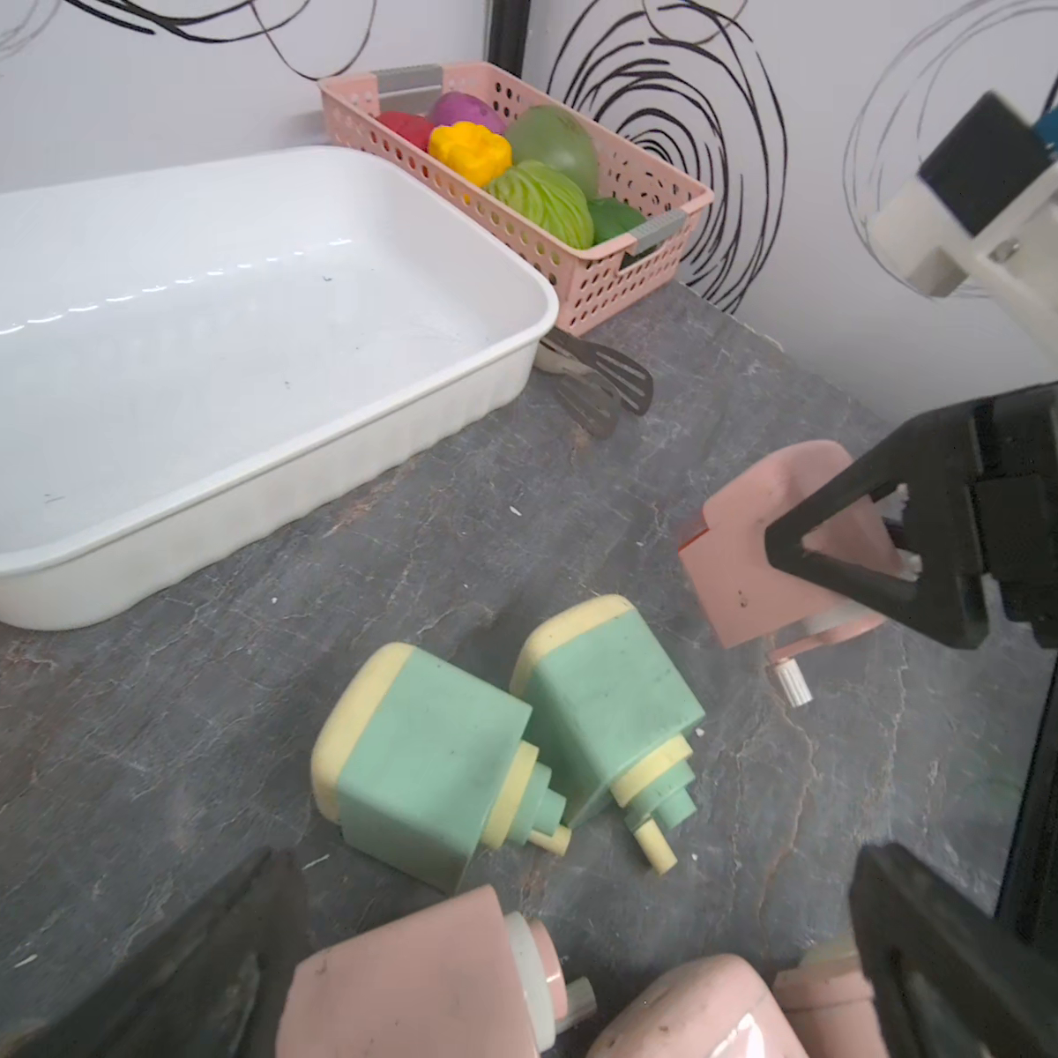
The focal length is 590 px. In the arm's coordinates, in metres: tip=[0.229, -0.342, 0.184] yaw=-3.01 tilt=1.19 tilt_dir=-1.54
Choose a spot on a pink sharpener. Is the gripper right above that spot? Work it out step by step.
Pink sharpener: pixel (411, 990)
Where the gripper would land: (490, 961)
Offset right in the image ~ -0.021 m
Offset up in the image ~ -0.006 m
Image right, in the arm's axes = (cos(yaw), sin(yaw)) = (cos(-3.01), sin(-3.01)) = (-0.991, -0.131)
Image up, in the arm's axes = (-sin(yaw), cos(yaw)) = (0.131, -0.991)
Move = offset right * image right + offset up * image up = -0.021 * (-0.991, -0.131) + (-0.006) * (0.131, -0.991) = (0.020, 0.009) m
Goal = tip + move = (0.229, -0.342) + (0.020, 0.009) = (0.249, -0.333) m
Distance to move = sqrt(0.020**2 + 0.009**2) = 0.022 m
Lined up (within 0.02 m)? 0.022 >= 0.02, so no
